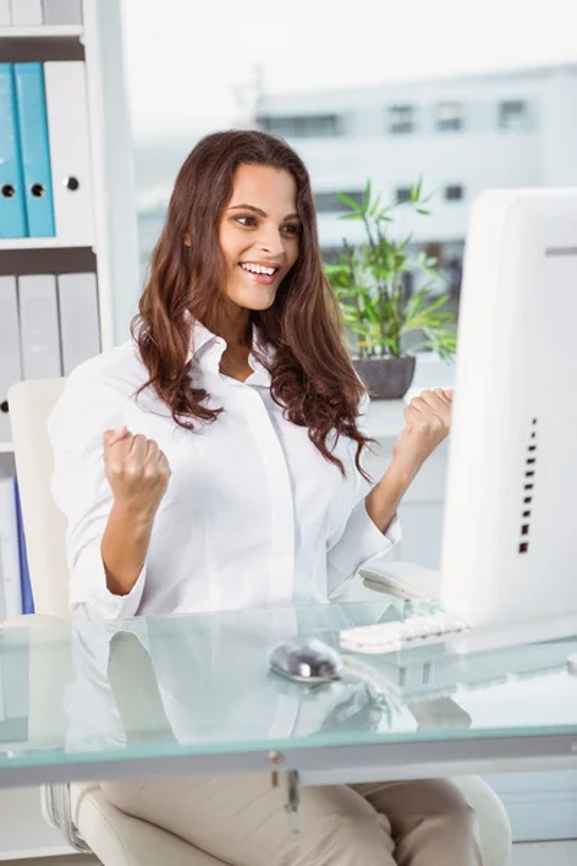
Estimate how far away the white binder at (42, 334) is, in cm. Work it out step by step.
Opposite edges: (36, 275), (42, 378)
Actual size ≈ 20.8 cm
Size in the image = √((42 − 36)² + (378 − 275)²) = 103 px
Focal length ≈ 1260 px
Distance = focal length × actual size / size in the image = 1260 × 20.8 / 103 = 254.4 cm
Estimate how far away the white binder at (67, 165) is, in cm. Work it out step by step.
Opposite edges: (64, 61), (76, 245)
Actual size ≈ 36.5 cm
Size in the image = √((76 − 64)² + (245 − 61)²) = 184 px
Distance = focal length × actual size / size in the image = 1260 × 36.5 / 184 = 249.9 cm
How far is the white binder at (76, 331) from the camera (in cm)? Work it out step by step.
Opposite edges: (63, 274), (68, 375)
Actual size ≈ 20.3 cm
Size in the image = √((68 − 63)² + (375 − 274)²) = 101 px
Distance = focal length × actual size / size in the image = 1260 × 20.3 / 101 = 253.2 cm
